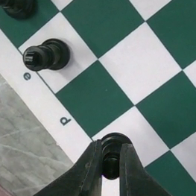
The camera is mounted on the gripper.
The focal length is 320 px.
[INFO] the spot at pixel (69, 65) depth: 208mm
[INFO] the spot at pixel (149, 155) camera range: 211mm
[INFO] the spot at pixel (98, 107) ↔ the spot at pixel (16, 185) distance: 84mm
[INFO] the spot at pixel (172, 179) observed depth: 211mm
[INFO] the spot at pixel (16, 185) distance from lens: 233mm
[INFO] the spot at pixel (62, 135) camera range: 218mm
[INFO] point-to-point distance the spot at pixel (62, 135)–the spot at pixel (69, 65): 47mm
